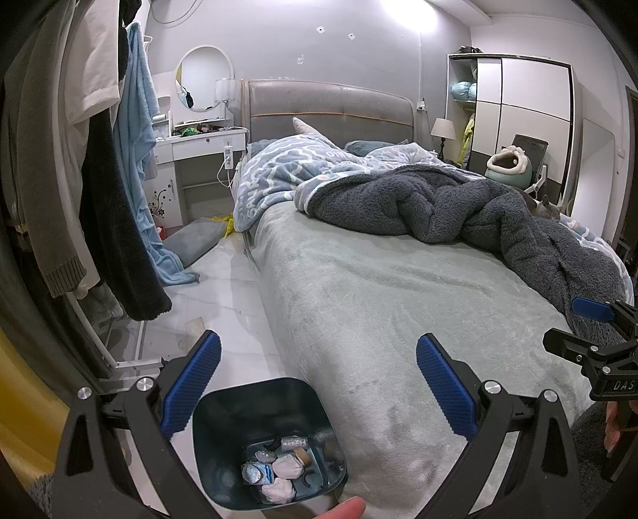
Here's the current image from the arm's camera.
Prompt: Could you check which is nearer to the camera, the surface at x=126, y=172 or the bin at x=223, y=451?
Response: bin at x=223, y=451

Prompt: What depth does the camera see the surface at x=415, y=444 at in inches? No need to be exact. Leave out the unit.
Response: 7

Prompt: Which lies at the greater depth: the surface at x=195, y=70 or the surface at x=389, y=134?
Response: surface at x=389, y=134

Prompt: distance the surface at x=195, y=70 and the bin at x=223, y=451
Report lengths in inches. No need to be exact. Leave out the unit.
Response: 83

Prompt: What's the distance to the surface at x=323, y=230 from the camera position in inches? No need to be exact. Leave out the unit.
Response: 22

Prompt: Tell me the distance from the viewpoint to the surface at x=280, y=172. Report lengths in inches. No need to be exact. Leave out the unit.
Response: 31

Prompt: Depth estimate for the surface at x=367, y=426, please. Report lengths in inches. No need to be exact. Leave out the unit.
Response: 9

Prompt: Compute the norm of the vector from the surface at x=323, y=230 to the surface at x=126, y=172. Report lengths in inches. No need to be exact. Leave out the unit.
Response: 32

